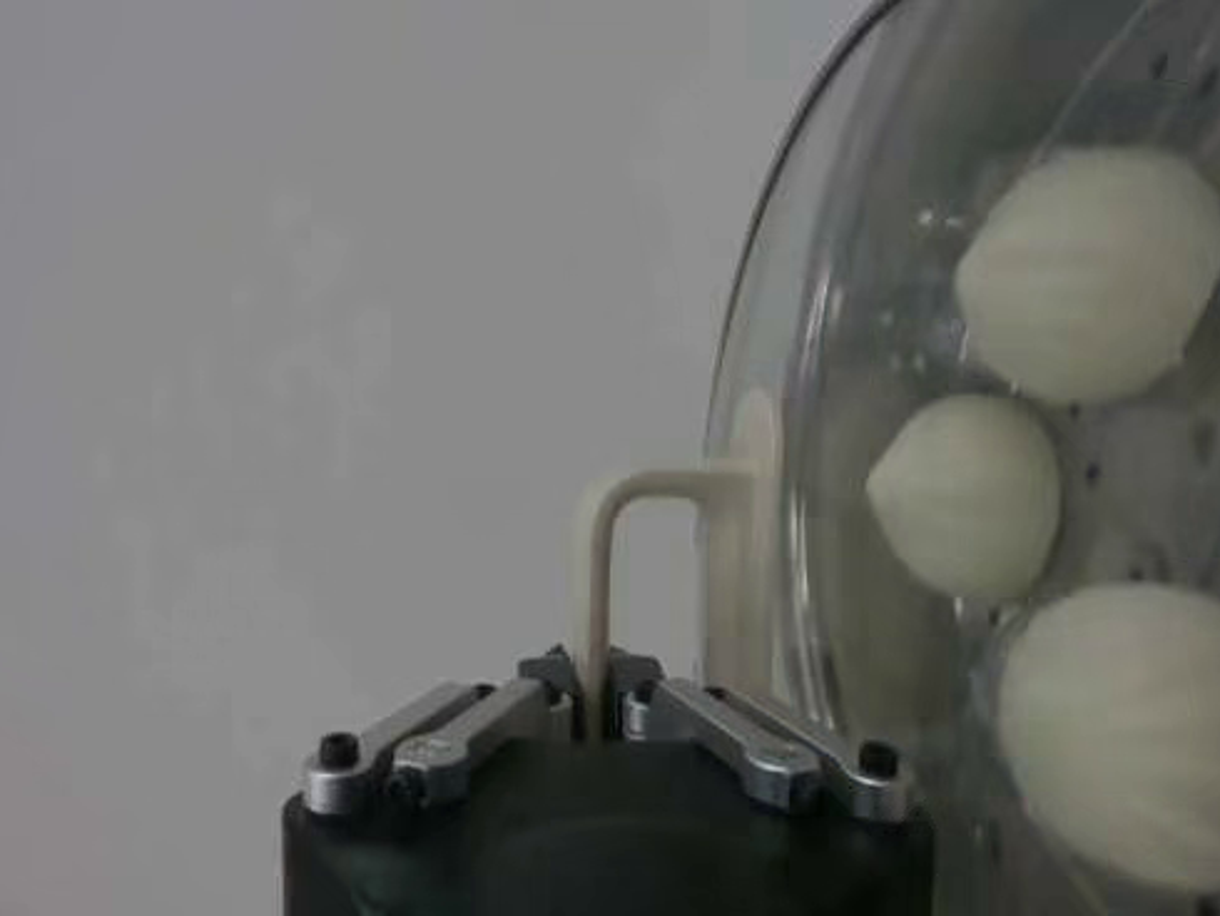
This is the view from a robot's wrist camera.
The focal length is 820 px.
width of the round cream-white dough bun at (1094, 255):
6.1 cm
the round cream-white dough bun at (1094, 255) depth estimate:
22.1 cm
